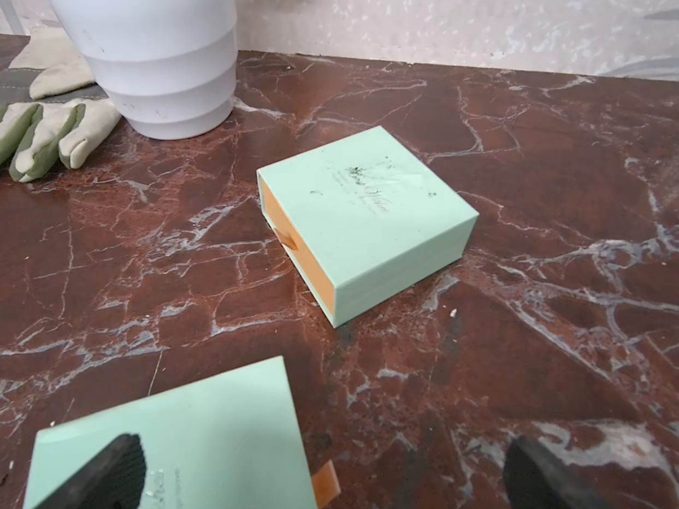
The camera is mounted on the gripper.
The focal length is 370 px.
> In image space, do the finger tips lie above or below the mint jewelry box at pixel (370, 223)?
Below.
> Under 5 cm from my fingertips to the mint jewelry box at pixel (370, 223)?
No.
